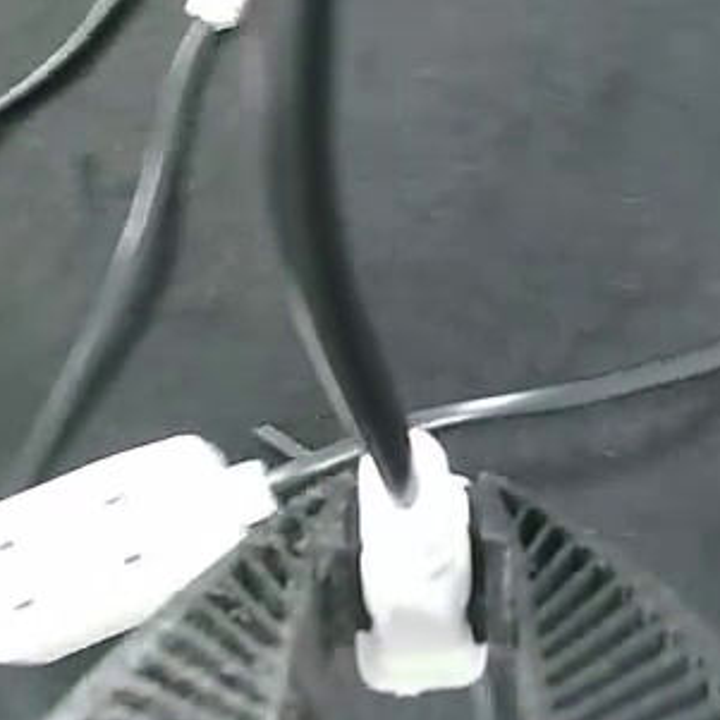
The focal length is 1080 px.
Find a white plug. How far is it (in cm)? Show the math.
Pixel: (415, 577)
Opposite edges: (359, 569), (469, 558)
Size in pixels = √((469 − 359)² + (569 − 558)²) = 111 px
Actual size ≈ 1.2 cm
Depth = focal length × actual size ÷ size in pixels = 1080 × 1.2 ÷ 111 = 11.7 cm
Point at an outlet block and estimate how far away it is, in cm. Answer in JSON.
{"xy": [104, 546], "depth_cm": 19.9}
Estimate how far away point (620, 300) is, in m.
0.23
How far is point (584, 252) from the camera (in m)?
0.23
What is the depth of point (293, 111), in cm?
7.9
